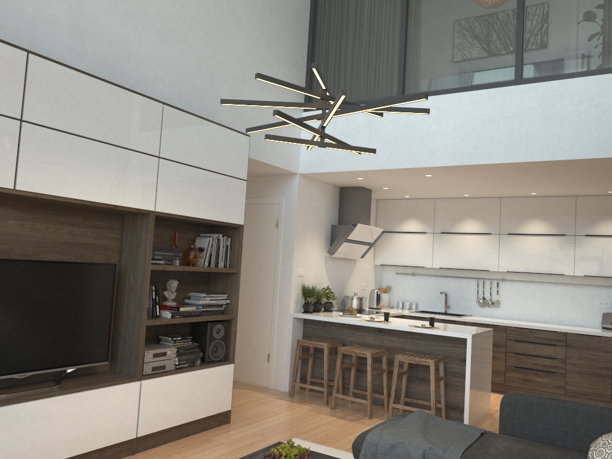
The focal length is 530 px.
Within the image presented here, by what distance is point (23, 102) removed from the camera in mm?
2975

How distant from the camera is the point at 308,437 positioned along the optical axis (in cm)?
427

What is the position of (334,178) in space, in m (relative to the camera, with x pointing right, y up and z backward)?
(0.33, 0.59, -6.10)

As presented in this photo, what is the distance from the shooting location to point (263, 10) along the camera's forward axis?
536 cm

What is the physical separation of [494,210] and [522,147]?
7.27 feet

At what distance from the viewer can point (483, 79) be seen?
4967 millimetres

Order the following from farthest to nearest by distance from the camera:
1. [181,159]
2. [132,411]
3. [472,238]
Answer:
[472,238] → [181,159] → [132,411]

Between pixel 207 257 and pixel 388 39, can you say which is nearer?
pixel 207 257

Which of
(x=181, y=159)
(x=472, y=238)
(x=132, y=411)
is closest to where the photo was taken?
(x=132, y=411)

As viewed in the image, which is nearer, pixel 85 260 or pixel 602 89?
pixel 85 260

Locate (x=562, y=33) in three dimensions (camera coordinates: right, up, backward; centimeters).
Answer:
(224, 171, -463)

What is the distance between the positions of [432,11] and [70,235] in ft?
13.1

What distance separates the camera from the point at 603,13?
14.7 feet

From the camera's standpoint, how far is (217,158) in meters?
4.31

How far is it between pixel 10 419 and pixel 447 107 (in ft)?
14.1

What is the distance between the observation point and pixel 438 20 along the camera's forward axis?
17.3 ft

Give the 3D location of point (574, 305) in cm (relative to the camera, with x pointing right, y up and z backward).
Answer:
(328, -93, -648)

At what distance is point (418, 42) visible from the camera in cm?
535

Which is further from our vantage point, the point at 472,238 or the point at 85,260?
the point at 472,238

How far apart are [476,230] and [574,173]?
1.98m

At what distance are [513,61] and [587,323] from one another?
3.42 m

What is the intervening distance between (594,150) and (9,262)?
4.39 meters

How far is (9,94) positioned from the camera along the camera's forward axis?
114 inches
